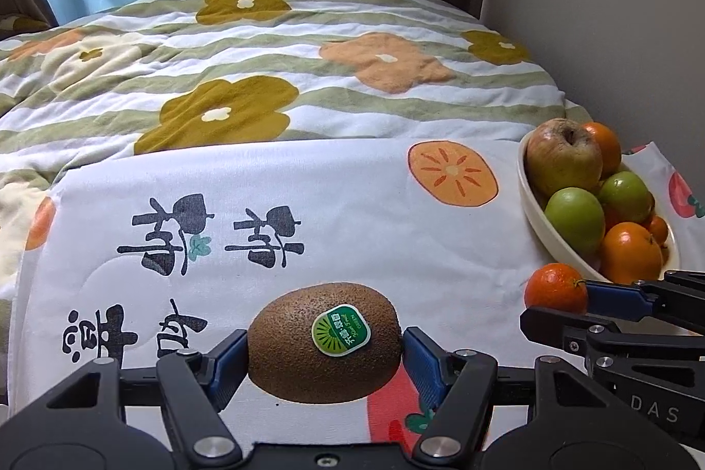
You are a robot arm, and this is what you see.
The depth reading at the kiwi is 13 centimeters.
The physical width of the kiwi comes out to 6 centimeters.
